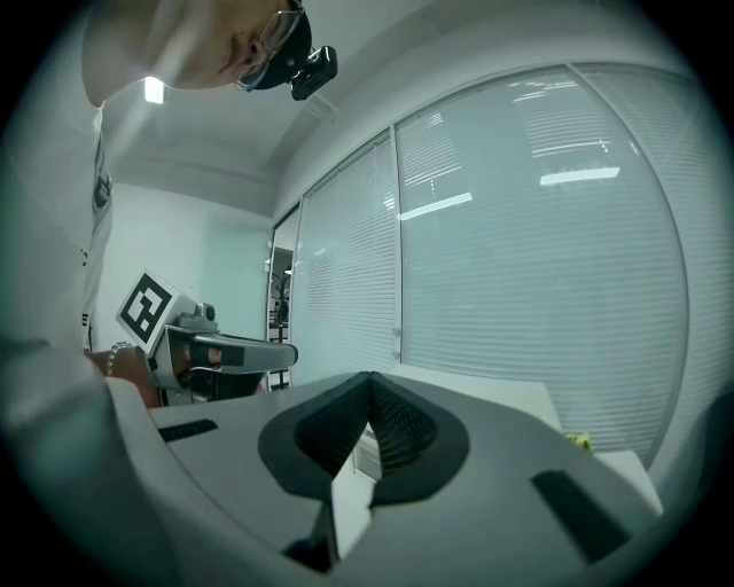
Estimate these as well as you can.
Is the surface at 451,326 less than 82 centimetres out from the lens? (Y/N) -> Y.
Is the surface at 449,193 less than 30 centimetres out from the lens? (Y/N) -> N.
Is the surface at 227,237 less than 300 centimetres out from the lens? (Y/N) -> Y.
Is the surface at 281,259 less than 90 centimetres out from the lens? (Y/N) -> N.
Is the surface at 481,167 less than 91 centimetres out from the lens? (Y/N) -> Y.
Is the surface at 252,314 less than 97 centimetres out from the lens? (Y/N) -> N.
